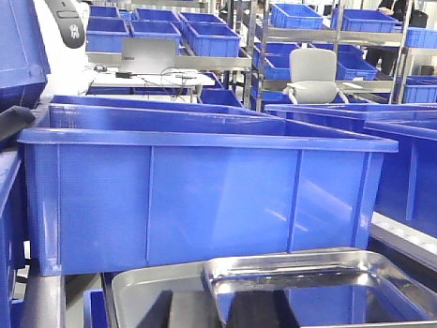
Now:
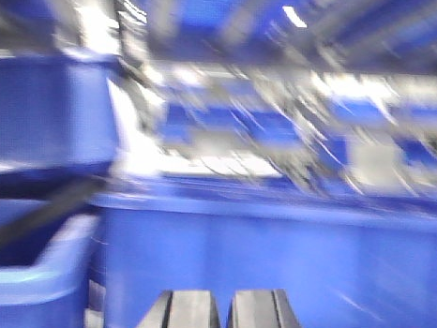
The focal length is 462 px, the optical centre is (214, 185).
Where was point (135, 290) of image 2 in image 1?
[71, 224]
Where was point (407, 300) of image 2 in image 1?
[332, 213]
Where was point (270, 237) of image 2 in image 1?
[204, 164]
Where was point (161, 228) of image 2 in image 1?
[93, 161]
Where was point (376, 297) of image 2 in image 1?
[304, 213]
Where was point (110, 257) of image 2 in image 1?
[41, 193]
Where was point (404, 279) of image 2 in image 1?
[330, 195]
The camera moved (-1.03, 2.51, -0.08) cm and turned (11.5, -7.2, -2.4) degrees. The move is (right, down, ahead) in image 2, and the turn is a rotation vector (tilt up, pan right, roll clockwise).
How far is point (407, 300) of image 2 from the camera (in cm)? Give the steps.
Match in image 1: (332, 213)
Lens distortion: small
Without the rotation = (332, 213) rotated by (-11.5, 7.2, 2.4) degrees = (398, 319)
Parallax in y = 319 − 300 = 19 px
Pixels from centre = 319 − 185 = 134 px
Depth = (focal length × move down − pixels from centre × move ahead) ÷ parallax = (462 × 2.51 − 134 × (-0.08)) ÷ 19 = (1159.62 − (-10.72)) ÷ 19 = 1170.34 ÷ 19 = 61.6 cm
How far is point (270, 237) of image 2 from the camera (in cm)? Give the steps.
Match in image 1: (204, 164)
Lens distortion: small
Without the rotation = (204, 164) rotated by (-11.5, 7.2, 2.4) degrees = (262, 258)
Parallax in y = 258 − 237 = 21 px
Pixels from centre = 258 − 185 = 73 px
Depth = (focal length × move down − pixels from centre × move ahead) ÷ parallax = (462 × 2.51 − 73 × (-0.08)) ÷ 21 = (1159.62 − (-5.84)) ÷ 21 = 1165.46 ÷ 21 = 55.5 cm
